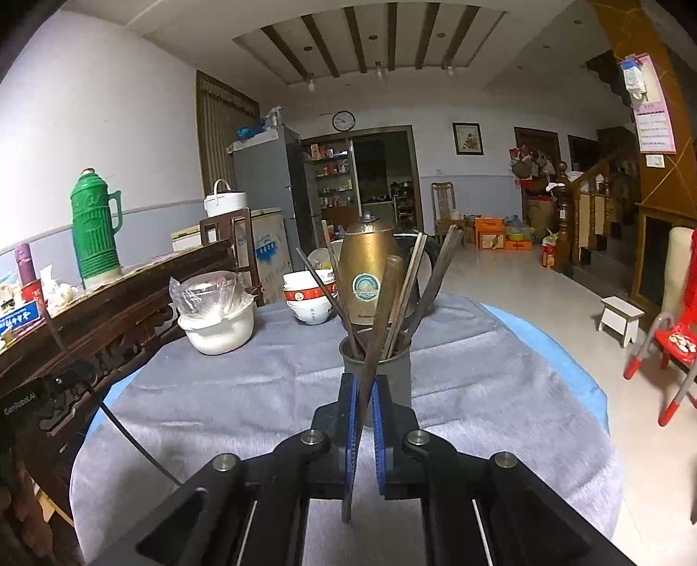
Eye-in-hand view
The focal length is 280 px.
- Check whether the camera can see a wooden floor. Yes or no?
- no
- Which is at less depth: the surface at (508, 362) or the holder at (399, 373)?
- the holder at (399, 373)
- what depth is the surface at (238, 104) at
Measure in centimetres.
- 288.9 cm
